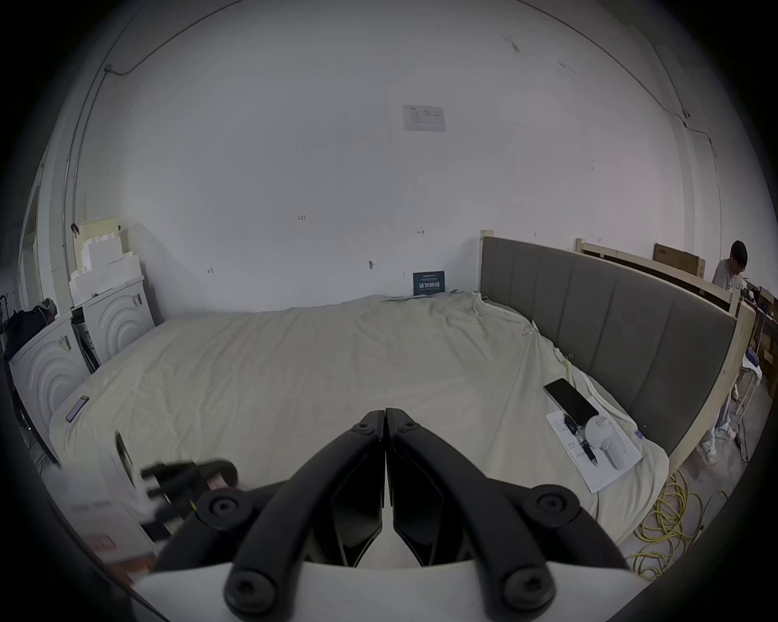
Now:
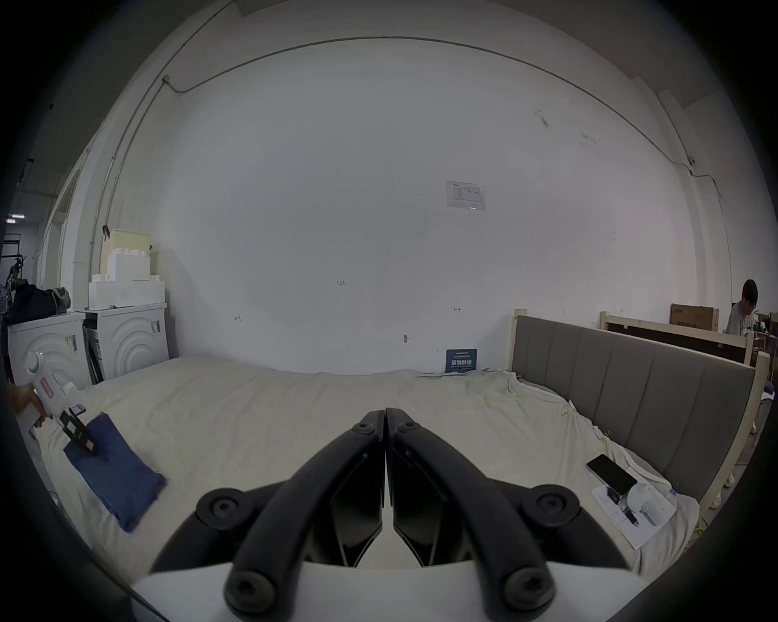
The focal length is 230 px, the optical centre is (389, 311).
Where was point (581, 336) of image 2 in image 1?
[542, 255]
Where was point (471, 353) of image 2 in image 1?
[439, 275]
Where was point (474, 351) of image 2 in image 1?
[442, 273]
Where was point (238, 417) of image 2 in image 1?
[216, 360]
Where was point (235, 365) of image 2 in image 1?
[214, 316]
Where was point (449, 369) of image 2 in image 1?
[417, 292]
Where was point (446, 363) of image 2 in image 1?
[414, 287]
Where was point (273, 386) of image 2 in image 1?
[248, 327]
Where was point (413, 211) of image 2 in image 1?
[368, 139]
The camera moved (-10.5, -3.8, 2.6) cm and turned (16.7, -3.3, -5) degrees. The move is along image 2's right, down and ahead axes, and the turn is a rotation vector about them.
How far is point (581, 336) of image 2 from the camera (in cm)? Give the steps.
Same point in image 1: (542, 255)
Lens distortion: too large to triangulate
Depth ≈ 60.2 cm
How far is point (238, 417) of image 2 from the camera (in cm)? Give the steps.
Same point in image 1: (216, 360)
Lens distortion: too large to triangulate
Depth ≈ 59.1 cm
